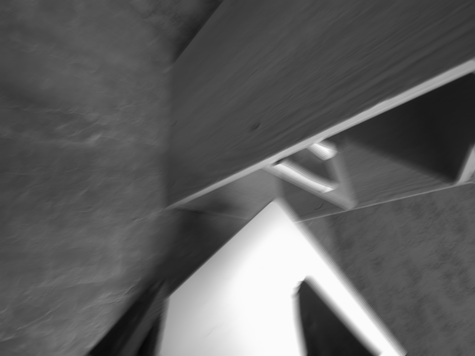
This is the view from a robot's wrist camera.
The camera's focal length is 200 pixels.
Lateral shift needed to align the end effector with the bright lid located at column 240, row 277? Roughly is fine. 9 mm right.
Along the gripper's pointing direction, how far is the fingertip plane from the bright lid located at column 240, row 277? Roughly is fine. Approx. 65 mm.
